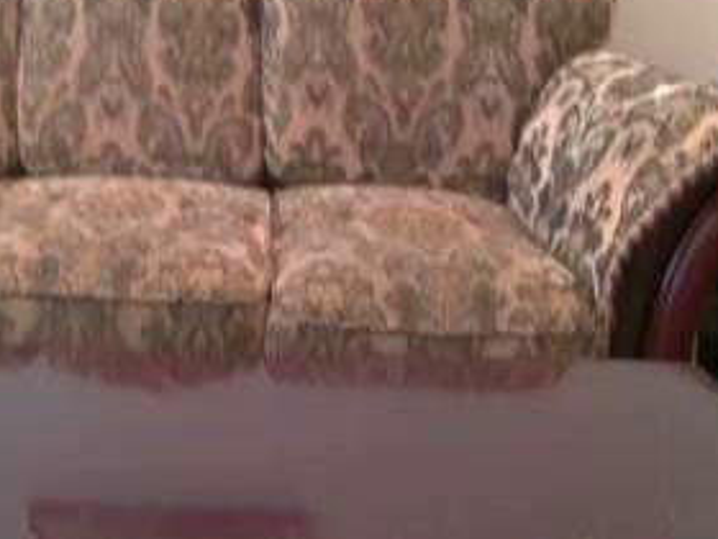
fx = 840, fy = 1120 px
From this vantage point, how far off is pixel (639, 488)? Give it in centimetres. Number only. 77.4
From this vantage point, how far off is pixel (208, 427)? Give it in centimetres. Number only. 79.5
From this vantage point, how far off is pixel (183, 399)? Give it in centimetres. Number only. 84.7
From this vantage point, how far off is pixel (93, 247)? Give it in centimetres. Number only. 131.7
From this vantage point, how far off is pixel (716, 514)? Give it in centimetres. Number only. 74.6
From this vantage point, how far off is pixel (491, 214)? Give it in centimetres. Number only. 170.5
